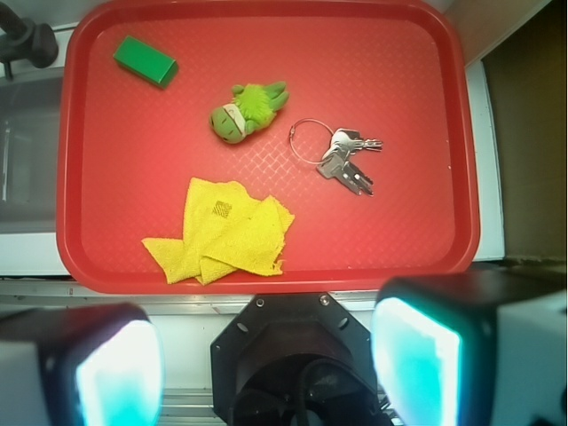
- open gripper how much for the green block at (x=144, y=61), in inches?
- 1.3 in.
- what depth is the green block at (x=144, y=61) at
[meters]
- 0.278 m.
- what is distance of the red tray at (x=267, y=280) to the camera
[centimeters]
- 26.3 cm.
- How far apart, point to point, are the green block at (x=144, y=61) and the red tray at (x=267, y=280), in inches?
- 9.5 in.
